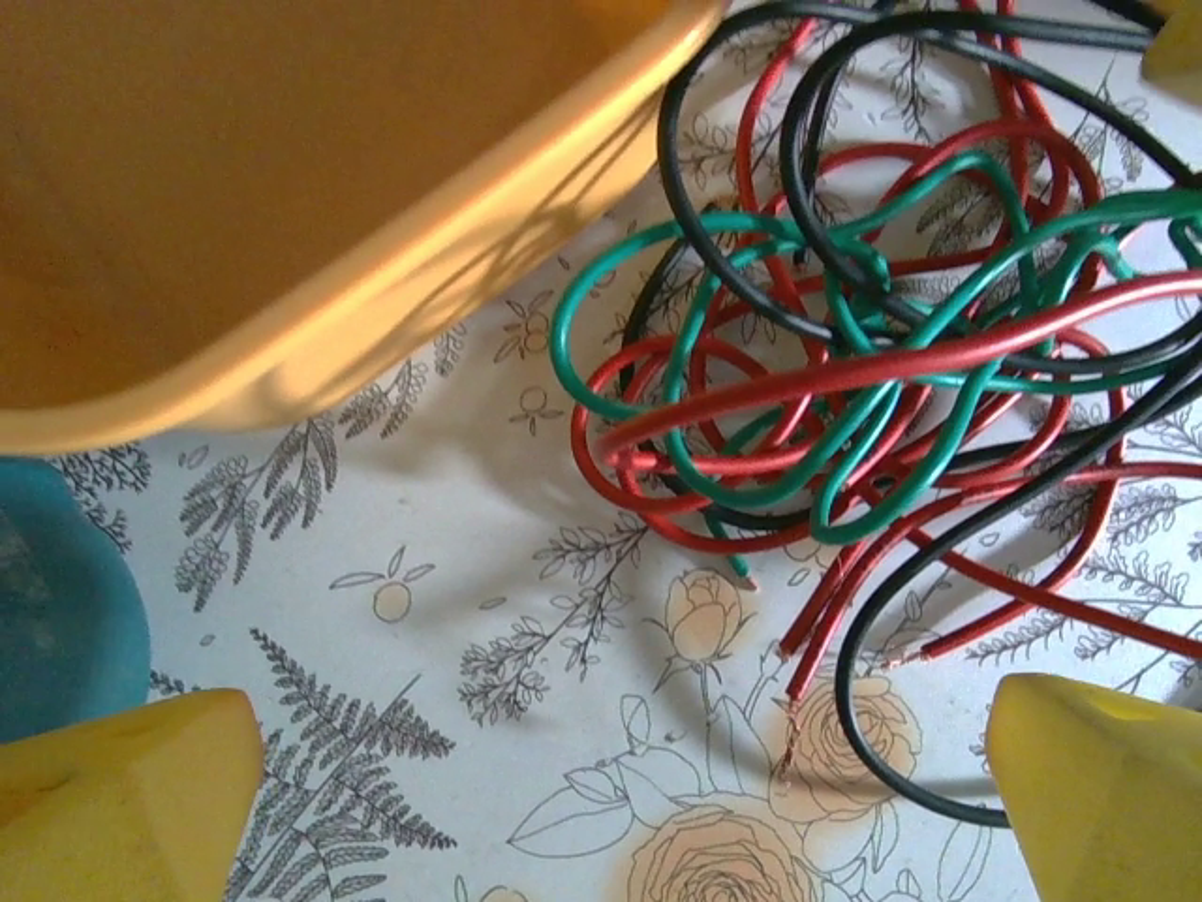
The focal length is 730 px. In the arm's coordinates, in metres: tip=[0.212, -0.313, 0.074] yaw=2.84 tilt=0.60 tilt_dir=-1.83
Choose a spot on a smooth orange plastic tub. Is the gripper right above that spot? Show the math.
Smooth orange plastic tub: at (260, 192)
Where the gripper would land: (627, 661)
Offset right in the image ~ -0.081 m
Offset up in the image ~ 0.102 m
Image right, in the arm's axes = (cos(yaw), sin(yaw)) = (cos(2.84), sin(2.84)) = (-0.955, 0.297)
Image up, in the arm's axes = (-sin(yaw), cos(yaw)) = (-0.297, -0.955)
Move = offset right * image right + offset up * image up = -0.081 * (-0.955, 0.297) + 0.102 * (-0.297, -0.955) = (0.047, -0.121) m
Goal = tip + move = (0.212, -0.313) + (0.047, -0.121) = (0.259, -0.434) m
Length of the move = sqrt(0.047**2 + (-0.121)**2) = 0.130 m
Lined up (within 0.02 m)? 0.130 >= 0.02, so no
